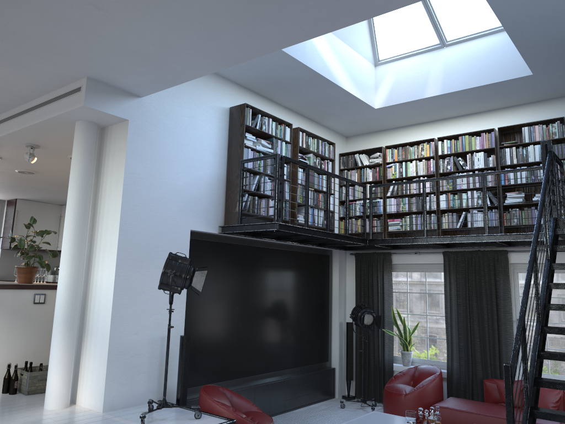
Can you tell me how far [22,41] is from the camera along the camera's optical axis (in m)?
4.27

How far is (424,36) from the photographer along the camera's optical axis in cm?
705

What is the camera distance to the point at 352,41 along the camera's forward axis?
7086mm

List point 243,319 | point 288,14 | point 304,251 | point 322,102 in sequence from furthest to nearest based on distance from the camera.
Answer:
point 304,251 → point 322,102 → point 243,319 → point 288,14

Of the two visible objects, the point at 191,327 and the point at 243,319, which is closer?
the point at 191,327

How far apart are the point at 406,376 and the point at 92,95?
18.8 feet

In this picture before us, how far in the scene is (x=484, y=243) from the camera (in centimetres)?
721

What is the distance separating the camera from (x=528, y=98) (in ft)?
23.0

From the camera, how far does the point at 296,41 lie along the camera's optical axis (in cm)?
413

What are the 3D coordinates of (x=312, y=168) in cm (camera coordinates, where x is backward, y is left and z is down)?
(-642, -39, -32)

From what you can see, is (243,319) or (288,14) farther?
(243,319)

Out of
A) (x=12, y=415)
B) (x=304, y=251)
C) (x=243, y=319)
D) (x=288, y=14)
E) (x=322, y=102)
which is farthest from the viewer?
(x=304, y=251)

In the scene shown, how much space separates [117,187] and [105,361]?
1.78 metres

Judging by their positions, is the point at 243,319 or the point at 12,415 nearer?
the point at 12,415

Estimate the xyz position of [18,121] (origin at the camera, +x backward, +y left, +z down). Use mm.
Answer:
(-5847, 3157, -851)

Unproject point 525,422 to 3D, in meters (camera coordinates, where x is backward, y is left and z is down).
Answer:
(-3.26, -1.62, 1.54)

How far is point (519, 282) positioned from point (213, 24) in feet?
18.6

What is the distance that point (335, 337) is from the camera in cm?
826

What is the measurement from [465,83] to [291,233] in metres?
3.24

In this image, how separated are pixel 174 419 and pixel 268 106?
4.45 m

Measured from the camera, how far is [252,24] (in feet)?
12.7

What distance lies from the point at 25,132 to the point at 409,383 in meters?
6.21

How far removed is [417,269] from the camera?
7953 millimetres
